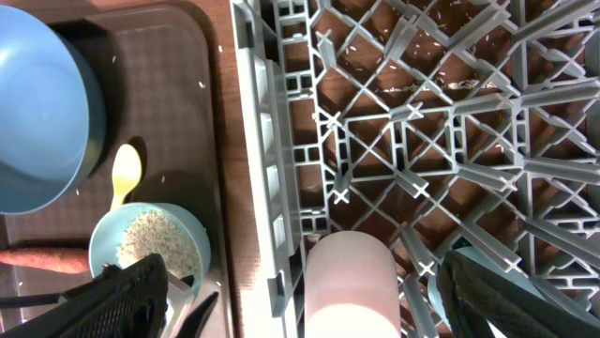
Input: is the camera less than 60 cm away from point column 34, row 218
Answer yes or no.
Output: Yes.
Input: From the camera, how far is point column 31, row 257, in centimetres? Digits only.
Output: 34
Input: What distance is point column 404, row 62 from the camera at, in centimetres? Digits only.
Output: 26
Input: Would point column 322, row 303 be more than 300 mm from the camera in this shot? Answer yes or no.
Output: No.
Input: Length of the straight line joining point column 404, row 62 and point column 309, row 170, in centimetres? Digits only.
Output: 13
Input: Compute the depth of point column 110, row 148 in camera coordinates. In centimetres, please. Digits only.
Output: 33
